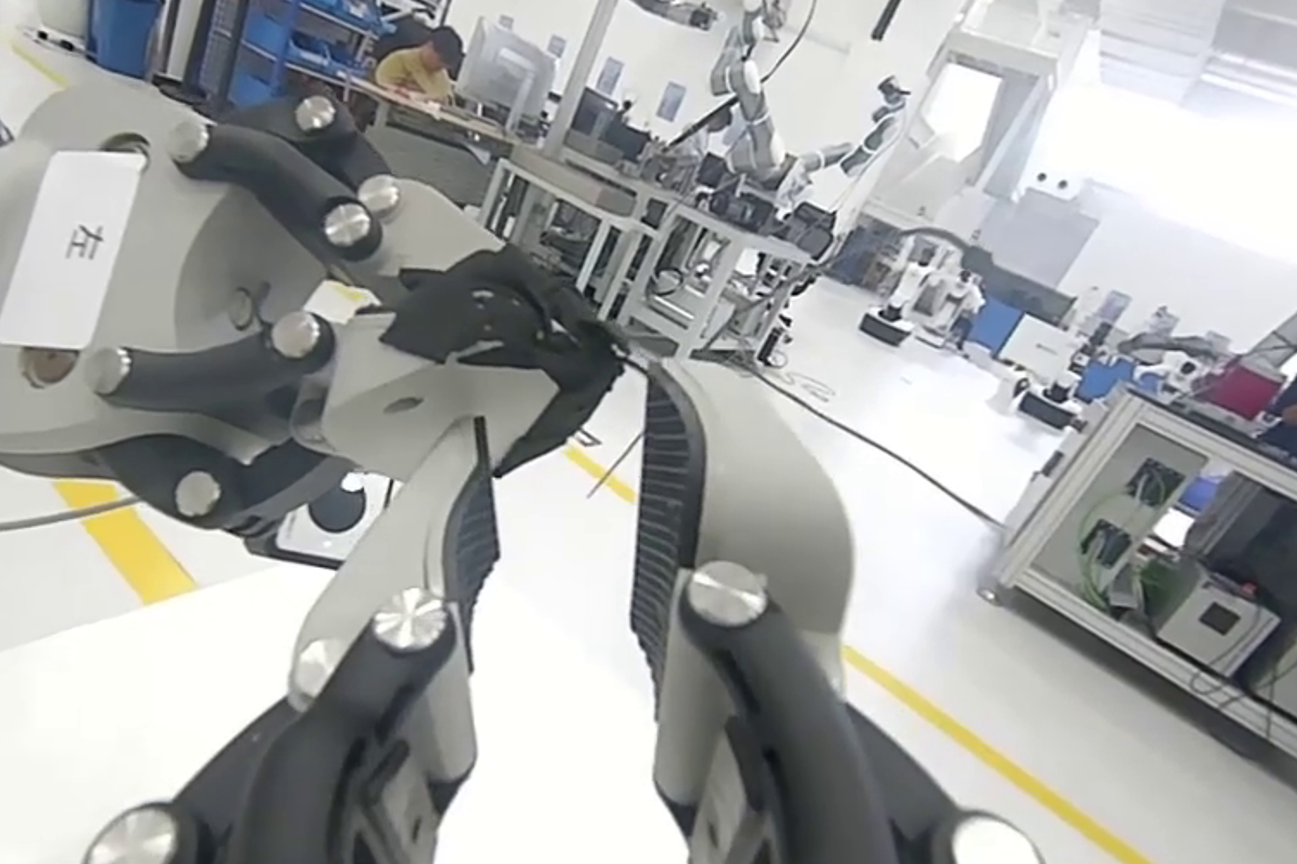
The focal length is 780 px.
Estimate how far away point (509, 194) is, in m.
4.414
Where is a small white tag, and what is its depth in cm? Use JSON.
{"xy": [76, 228], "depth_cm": 13.8}
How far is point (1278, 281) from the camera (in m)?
5.337
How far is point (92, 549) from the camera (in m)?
1.413
